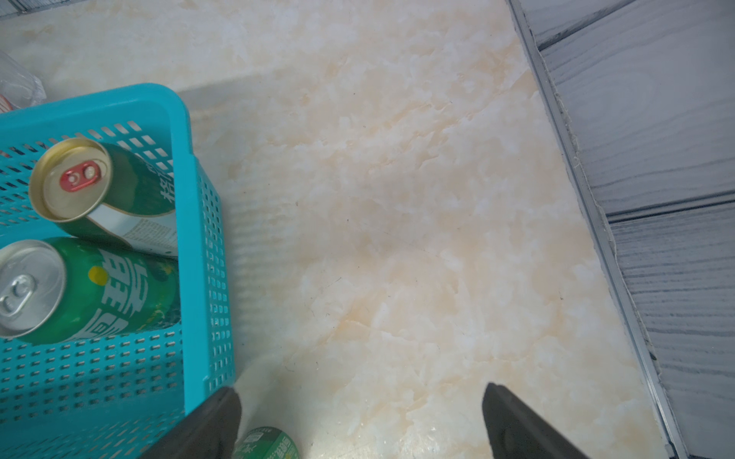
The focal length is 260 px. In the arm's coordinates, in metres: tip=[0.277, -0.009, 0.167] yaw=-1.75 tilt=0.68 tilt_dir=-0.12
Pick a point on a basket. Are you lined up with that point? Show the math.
Basket: pixel (93, 397)
Where the gripper would land, going straight down: (371, 336)
Gap right in the image ≈ -0.267 m
Gap up in the image ≈ -0.054 m
Image right, in the arm's axes = (cos(yaw), sin(yaw)) = (cos(-1.75), sin(-1.75)) = (-0.178, -0.984)
Image up, in the arm's axes = (-sin(yaw), cos(yaw)) = (0.984, -0.178)
Move = gap right * image right + gap up * image up = -0.267 * (-0.178, -0.984) + (-0.054) * (0.984, -0.178) = (-0.006, 0.272) m
Goal = tip + move = (0.277, -0.009) + (-0.006, 0.272) = (0.271, 0.263) m
Length of the move = sqrt((-0.006)^2 + 0.272^2) = 0.272 m
Lined up (within 0.02 m)? 0.272 >= 0.02, so no
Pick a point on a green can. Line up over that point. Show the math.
Green can: pixel (77, 290)
Where the gripper would land, going straight down: (371, 336)
Gap right in the image ≈ -0.173 m
Gap up in the image ≈ 0.036 m
Image right, in the arm's axes = (cos(yaw), sin(yaw)) = (cos(-1.75), sin(-1.75)) = (-0.178, -0.984)
Image up, in the arm's axes = (-sin(yaw), cos(yaw)) = (0.984, -0.178)
Move = gap right * image right + gap up * image up = -0.173 * (-0.178, -0.984) + 0.036 * (0.984, -0.178) = (0.066, 0.164) m
Goal = tip + move = (0.277, -0.009) + (0.066, 0.164) = (0.343, 0.155) m
Length of the move = sqrt(0.066^2 + 0.164^2) = 0.177 m
Lined up before moving (within 0.02 m)? 0.177 >= 0.02, so no
